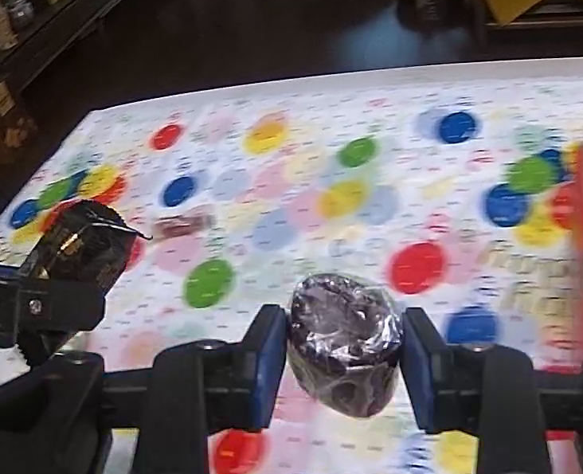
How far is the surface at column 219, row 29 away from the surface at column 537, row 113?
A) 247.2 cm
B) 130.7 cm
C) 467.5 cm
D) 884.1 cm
A
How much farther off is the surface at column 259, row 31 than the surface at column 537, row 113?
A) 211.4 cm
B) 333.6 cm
A
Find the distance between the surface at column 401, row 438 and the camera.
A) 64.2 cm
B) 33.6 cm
B
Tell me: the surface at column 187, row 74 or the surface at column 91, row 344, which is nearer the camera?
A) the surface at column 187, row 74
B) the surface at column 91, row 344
B
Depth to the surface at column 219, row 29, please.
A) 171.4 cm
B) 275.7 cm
B
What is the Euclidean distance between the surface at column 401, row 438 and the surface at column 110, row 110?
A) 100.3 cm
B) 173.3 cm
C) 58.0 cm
C
